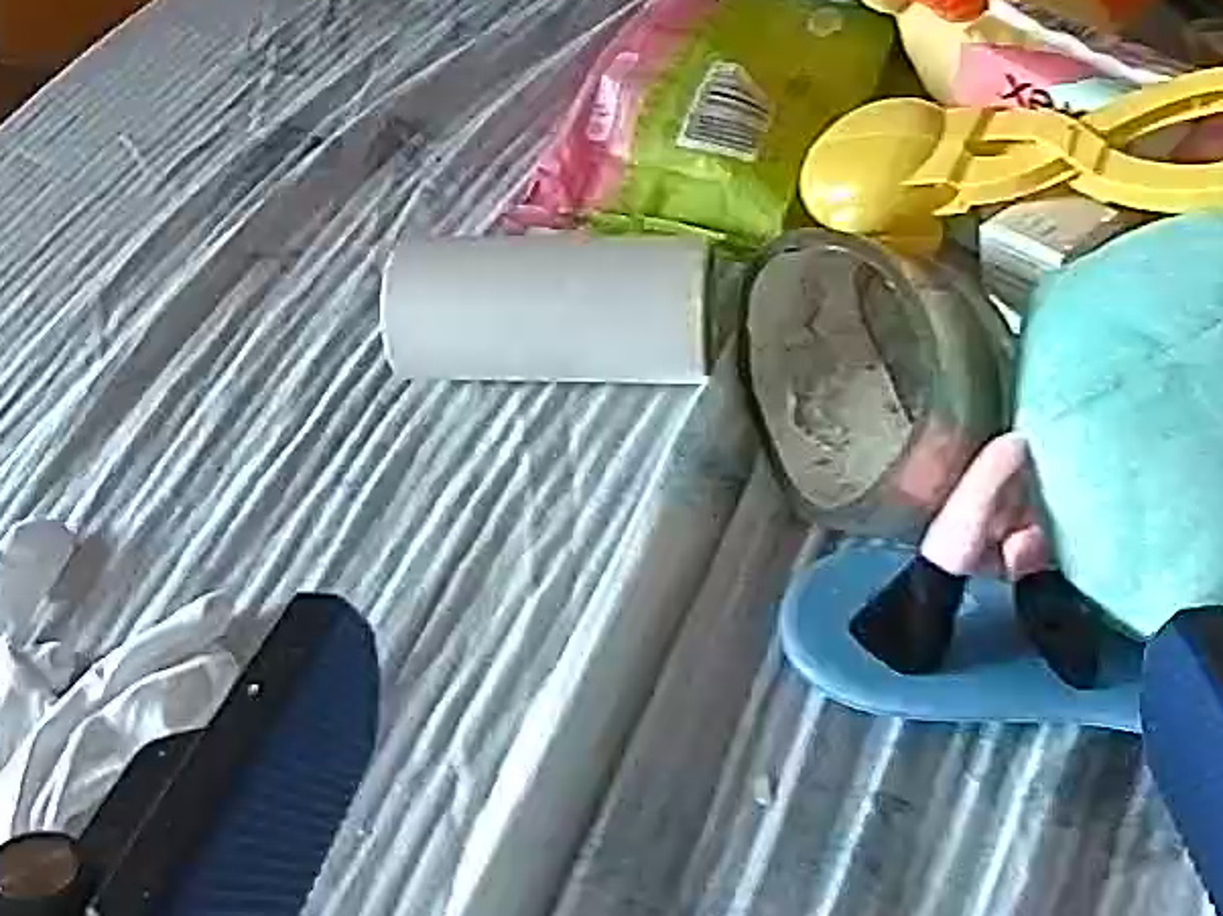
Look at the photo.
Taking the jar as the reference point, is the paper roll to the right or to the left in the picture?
left
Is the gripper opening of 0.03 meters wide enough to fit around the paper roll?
No.
